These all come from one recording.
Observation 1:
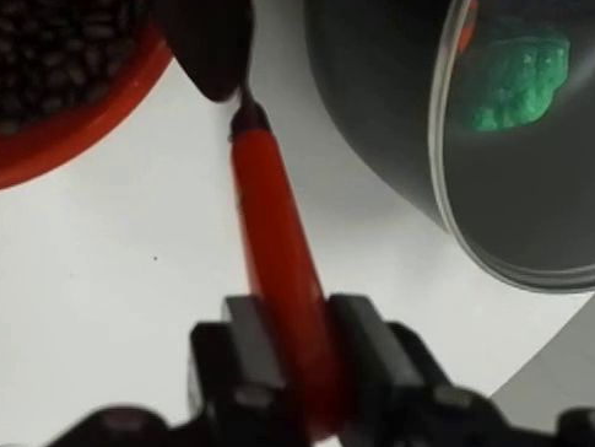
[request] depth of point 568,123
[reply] Roughly 45.7 cm
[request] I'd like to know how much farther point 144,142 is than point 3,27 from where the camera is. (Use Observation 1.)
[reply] Roughly 9.3 cm
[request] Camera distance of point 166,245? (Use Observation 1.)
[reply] Roughly 41.7 cm
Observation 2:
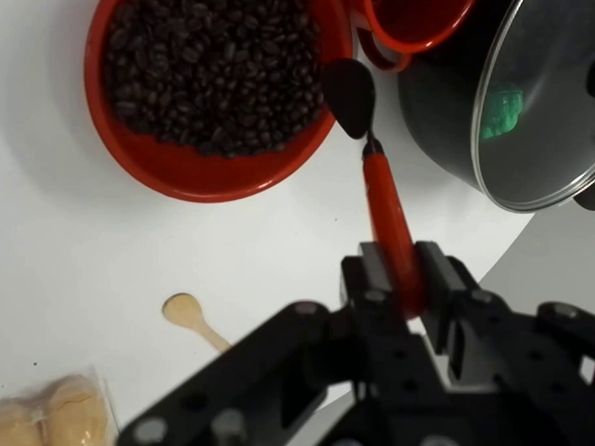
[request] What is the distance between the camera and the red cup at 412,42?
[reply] Roughly 29.6 cm
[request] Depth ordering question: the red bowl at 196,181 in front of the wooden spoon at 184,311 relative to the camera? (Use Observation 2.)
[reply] Yes
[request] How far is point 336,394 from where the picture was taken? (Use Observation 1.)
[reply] Roughly 14.8 cm
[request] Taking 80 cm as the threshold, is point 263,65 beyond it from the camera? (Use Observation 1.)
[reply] No
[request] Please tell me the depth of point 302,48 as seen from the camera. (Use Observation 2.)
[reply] Roughly 31.1 cm
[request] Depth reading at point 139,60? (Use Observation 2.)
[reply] Roughly 26.6 cm
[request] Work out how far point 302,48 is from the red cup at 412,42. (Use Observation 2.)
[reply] Roughly 7.0 cm
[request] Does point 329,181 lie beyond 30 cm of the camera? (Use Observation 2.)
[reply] Yes
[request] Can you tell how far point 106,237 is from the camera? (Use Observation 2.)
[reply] Roughly 35.3 cm
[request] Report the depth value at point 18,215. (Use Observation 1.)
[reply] Roughly 36.5 cm
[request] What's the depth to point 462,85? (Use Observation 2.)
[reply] Roughly 31.8 cm
